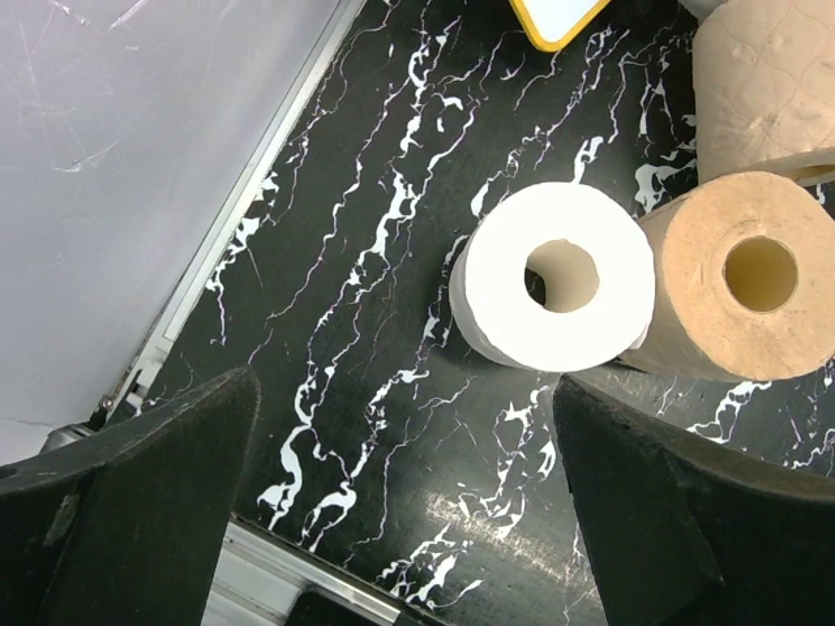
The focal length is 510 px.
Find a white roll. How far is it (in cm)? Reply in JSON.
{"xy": [566, 231], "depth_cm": 27.6}
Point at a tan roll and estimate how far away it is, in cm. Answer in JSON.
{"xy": [744, 247], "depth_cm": 28.1}
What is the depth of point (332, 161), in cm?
38.0
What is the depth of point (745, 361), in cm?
26.8
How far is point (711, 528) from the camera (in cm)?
7.1
